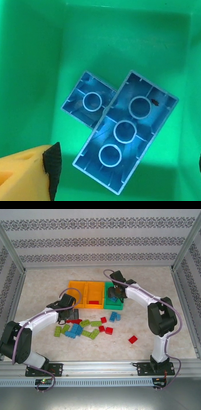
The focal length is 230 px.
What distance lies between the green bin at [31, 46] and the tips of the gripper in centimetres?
8.5 centimeters
